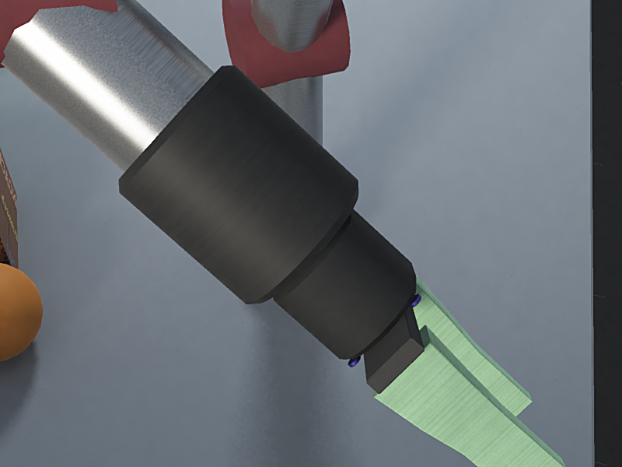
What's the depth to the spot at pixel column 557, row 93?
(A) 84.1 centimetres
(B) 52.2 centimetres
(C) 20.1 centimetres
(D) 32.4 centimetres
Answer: A
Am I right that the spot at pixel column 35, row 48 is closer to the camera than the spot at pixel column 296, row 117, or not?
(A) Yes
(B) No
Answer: A
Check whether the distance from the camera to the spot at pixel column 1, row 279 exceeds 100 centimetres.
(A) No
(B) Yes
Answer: A
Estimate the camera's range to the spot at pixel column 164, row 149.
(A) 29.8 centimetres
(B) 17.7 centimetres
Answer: A
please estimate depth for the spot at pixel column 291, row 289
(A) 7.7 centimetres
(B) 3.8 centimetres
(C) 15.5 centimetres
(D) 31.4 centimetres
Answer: D
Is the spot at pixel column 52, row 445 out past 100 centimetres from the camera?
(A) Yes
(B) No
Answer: B
